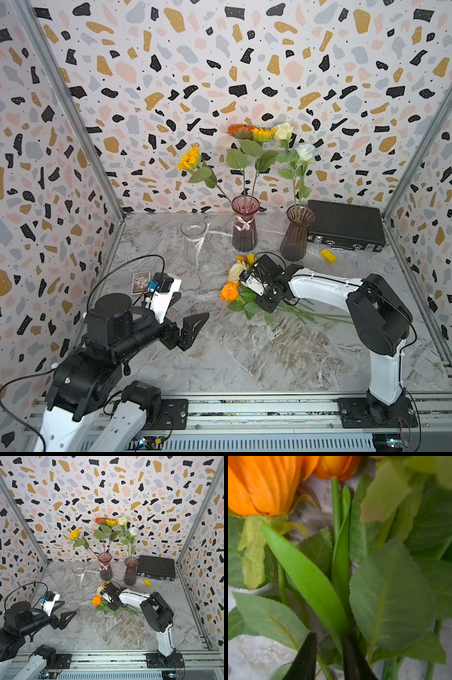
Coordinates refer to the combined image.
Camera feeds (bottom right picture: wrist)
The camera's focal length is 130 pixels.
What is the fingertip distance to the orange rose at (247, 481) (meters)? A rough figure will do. 0.10 meters
